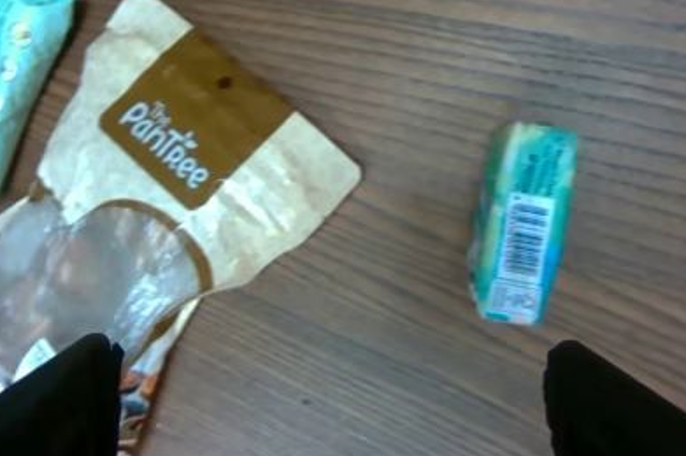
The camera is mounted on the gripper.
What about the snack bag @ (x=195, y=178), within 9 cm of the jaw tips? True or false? false
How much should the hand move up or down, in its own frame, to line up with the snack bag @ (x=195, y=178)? 4.4 cm down
